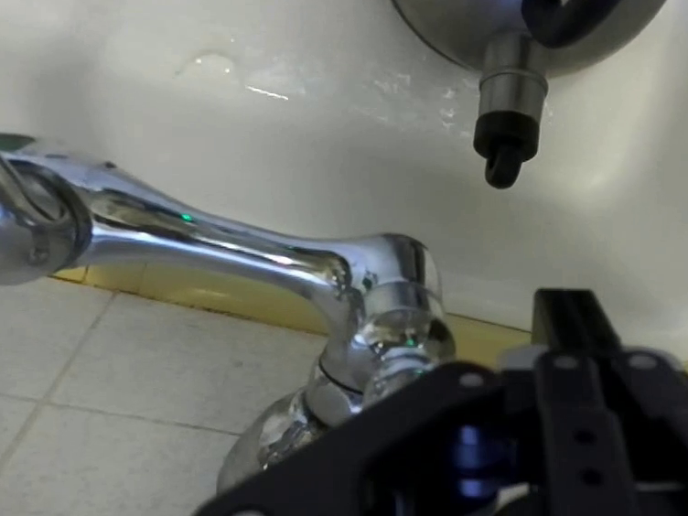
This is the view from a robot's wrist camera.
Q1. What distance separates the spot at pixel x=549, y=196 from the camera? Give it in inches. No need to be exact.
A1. 20 inches.

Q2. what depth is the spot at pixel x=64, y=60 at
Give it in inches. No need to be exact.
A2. 18 inches.

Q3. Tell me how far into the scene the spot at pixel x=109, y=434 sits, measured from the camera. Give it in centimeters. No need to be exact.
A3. 26 centimeters.

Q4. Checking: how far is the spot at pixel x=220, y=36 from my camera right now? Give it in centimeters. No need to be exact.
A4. 46 centimeters.

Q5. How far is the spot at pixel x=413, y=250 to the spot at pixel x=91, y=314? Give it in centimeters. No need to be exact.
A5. 18 centimeters.

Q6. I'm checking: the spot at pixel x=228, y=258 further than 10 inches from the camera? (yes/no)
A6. No.

